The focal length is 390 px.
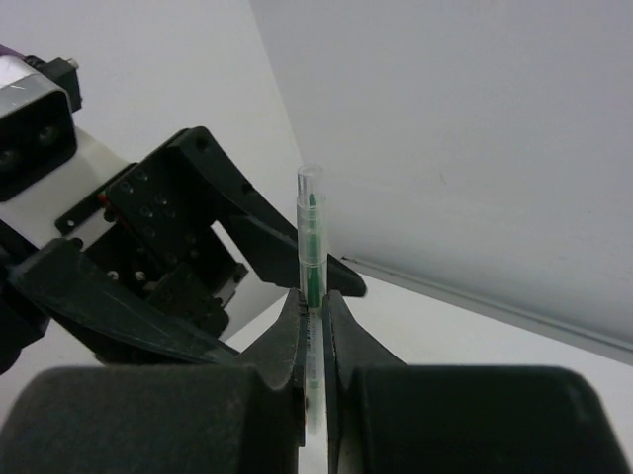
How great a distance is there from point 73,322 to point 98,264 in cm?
3.5

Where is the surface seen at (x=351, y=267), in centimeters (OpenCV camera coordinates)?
(7.0, 6.3, 89.7)

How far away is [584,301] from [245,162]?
0.661 metres

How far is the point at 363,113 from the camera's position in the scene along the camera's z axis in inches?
27.79

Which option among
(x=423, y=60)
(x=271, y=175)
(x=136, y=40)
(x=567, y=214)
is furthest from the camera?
(x=271, y=175)

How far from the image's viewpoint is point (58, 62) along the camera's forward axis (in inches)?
6.06

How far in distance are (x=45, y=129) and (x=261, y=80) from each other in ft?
2.381

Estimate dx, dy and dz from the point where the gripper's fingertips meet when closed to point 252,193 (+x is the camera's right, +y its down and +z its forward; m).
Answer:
(-0.035, -0.048, 0.060)

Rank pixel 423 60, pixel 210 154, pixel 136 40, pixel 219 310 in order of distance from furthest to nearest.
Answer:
1. pixel 136 40
2. pixel 423 60
3. pixel 219 310
4. pixel 210 154

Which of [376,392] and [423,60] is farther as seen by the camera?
[423,60]

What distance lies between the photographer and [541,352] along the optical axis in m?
0.542

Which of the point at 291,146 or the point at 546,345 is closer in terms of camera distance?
the point at 546,345

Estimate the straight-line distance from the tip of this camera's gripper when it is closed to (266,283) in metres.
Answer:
0.789

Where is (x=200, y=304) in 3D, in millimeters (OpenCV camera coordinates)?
(-66, 35, 211)

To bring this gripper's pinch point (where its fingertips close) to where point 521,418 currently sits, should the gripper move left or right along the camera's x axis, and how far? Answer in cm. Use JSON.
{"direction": "right", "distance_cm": 1.8}

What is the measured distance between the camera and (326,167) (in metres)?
0.865

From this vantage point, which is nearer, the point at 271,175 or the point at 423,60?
the point at 423,60

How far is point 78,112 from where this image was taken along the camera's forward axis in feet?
2.043

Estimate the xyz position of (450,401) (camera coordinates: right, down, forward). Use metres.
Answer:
(0.011, 0.014, 0.032)

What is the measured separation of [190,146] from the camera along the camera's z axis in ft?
0.639

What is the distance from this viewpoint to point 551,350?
0.540m

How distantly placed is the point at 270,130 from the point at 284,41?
0.181 meters

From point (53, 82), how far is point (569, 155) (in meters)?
0.541

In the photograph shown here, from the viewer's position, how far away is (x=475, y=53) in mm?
512

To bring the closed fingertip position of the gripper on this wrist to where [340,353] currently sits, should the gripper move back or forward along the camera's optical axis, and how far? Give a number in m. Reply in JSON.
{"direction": "back", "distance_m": 0.064}

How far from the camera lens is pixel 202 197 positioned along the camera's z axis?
0.209 metres

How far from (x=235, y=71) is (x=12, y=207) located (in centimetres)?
69.8
